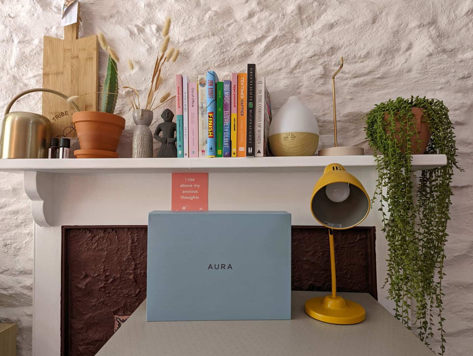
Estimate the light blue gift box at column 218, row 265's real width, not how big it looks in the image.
31.4 cm
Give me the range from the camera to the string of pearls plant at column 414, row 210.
87.7 cm
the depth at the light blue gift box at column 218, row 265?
81.7 cm
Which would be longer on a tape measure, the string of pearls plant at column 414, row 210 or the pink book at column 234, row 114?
the string of pearls plant
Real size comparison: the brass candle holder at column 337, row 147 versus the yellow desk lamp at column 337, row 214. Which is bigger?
the yellow desk lamp
